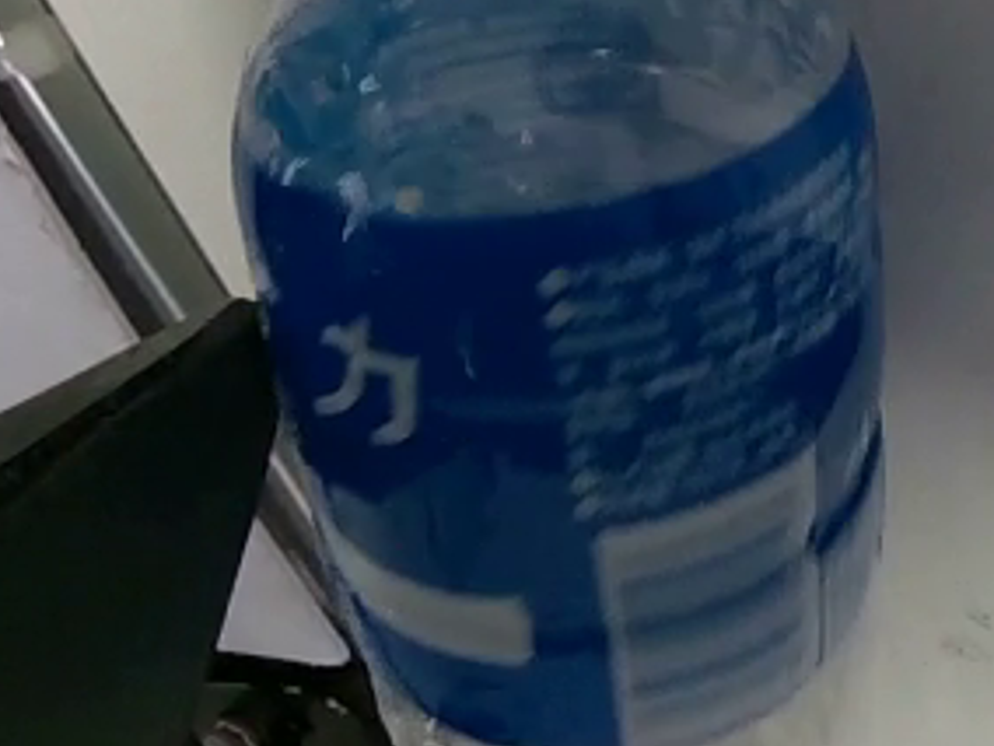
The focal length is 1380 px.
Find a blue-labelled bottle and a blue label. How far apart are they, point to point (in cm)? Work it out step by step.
Blue-labelled bottle: at (558, 124), depth ≈ 10.8 cm
Blue label: at (589, 439), depth ≈ 11.5 cm
Gap in the image plane ≈ 2.6 cm
Depth gap = 11.5 − 10.8 = 0.7 cm
Straight-line distance = √(gap in the image plane² + depth gap²) = √(2.6² + 0.7²) = 2.7 cm
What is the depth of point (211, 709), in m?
0.286
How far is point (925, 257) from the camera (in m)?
0.169
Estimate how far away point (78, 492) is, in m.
0.102
